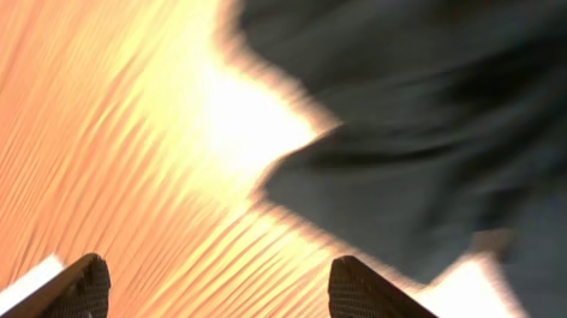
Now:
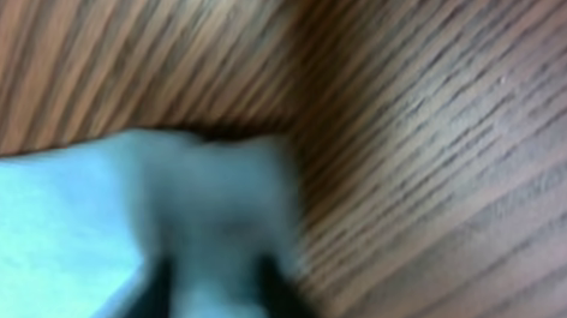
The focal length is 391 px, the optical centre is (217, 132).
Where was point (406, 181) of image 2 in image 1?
out of view
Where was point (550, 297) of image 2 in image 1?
out of view
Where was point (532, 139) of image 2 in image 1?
out of view
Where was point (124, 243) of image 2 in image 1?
out of view
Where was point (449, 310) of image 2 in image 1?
out of view
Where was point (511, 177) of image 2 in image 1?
out of view
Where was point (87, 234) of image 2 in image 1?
out of view
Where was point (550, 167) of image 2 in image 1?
out of view
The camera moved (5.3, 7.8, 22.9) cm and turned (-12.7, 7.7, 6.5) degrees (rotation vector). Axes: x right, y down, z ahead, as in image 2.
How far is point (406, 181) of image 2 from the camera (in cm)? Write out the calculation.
Same point in image 1: out of view, so can't triangulate
Estimated depth ≈ 8.2 cm
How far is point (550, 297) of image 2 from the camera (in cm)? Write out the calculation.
Same point in image 1: out of view, so can't triangulate
Estimated depth ≈ 8.9 cm
